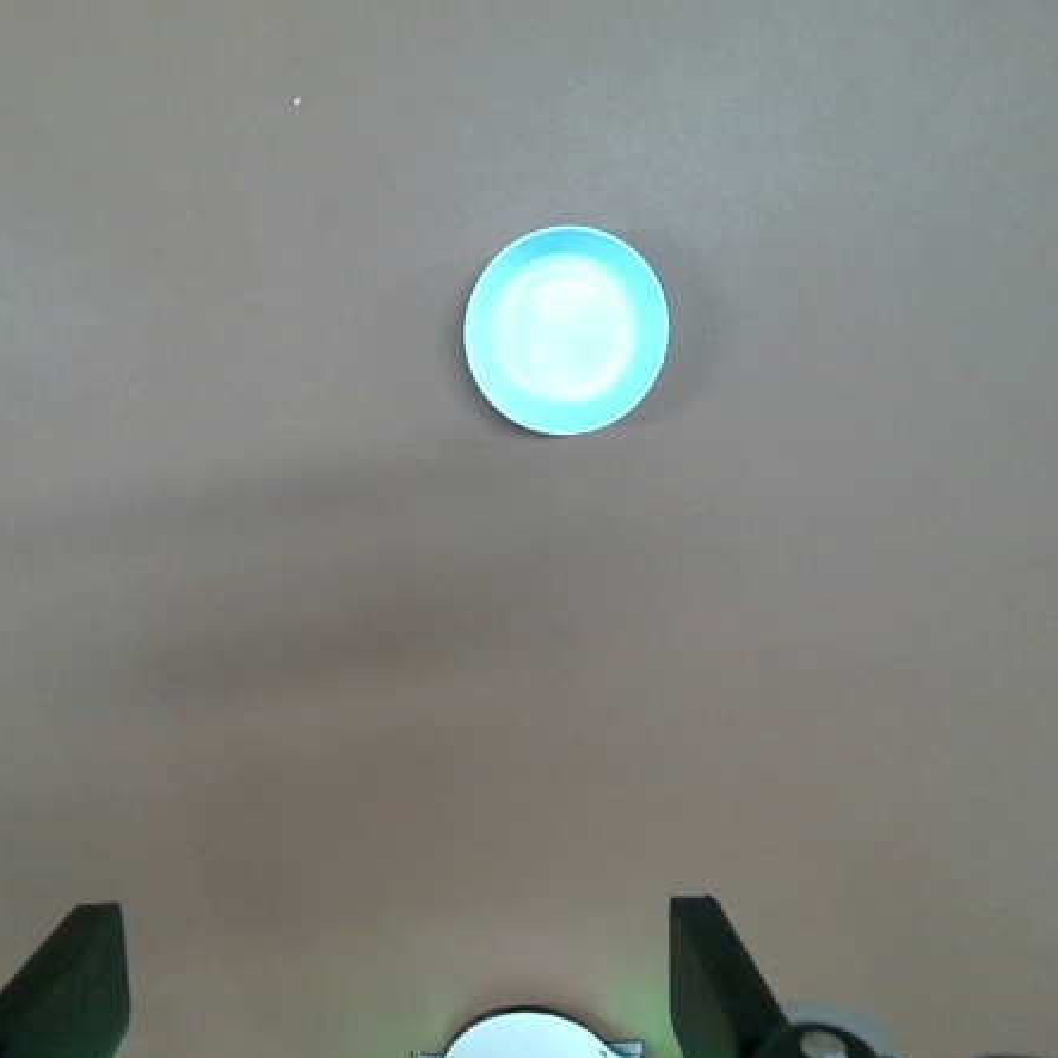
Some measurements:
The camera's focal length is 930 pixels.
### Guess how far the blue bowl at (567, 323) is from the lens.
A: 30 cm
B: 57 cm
B: 57 cm

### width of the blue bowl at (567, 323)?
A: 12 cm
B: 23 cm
A: 12 cm

